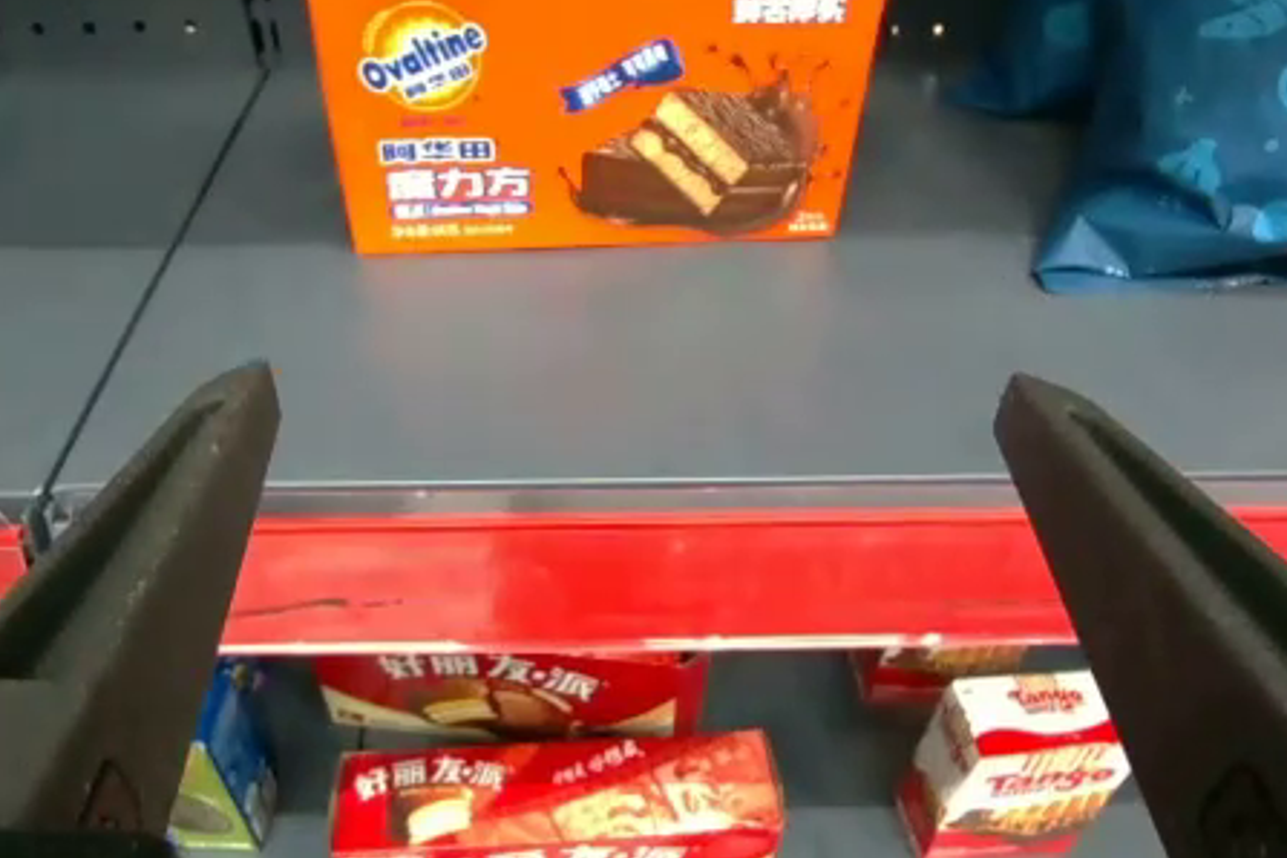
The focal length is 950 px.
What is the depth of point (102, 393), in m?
0.29
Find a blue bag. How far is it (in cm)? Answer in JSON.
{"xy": [1274, 96], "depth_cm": 28.5}
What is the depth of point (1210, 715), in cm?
8.3
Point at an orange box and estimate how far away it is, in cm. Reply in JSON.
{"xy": [597, 82], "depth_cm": 30.4}
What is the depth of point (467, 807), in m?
0.49
